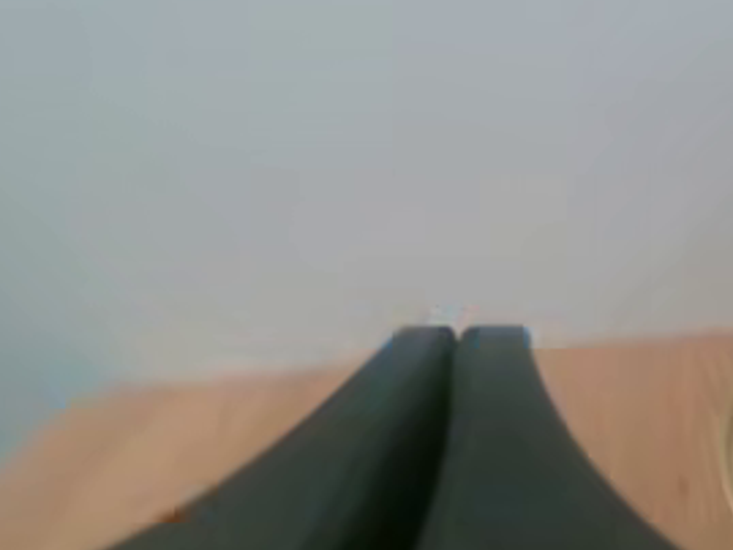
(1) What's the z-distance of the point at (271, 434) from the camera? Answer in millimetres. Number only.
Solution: 525
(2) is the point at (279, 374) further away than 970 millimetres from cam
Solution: Nope.
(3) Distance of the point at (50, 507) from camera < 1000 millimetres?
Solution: Yep.
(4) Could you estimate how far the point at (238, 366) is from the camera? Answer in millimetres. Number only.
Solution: 585
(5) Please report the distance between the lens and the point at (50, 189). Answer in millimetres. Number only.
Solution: 566
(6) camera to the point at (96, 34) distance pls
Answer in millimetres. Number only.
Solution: 516
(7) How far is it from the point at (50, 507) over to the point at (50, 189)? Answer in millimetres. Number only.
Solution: 153
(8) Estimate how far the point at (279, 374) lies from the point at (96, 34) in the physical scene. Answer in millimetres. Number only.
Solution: 191
